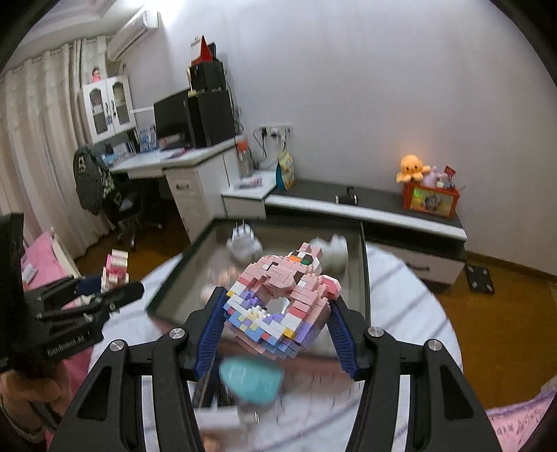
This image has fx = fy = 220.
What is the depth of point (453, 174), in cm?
89.8
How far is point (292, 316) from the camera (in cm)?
9.3
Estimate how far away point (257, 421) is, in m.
0.169
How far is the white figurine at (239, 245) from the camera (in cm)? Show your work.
Actual span ≈ 5.3 cm
Edge pixels: (230, 252), (255, 236)
Span in the image = √((255 - 230)² + (252 - 236)²) = 30 px
Distance from the camera = focal length × actual span / span in the image = 220 × 5.3 / 30 = 38.9 cm
